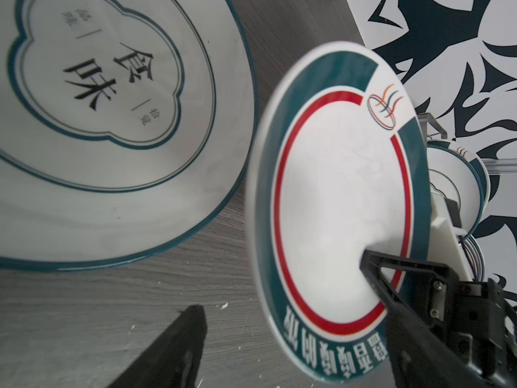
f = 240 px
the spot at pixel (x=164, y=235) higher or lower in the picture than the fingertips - higher
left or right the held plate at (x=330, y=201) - right
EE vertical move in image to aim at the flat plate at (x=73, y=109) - up
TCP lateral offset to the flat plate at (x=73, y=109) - left: 11 cm
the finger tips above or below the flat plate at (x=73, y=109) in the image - below
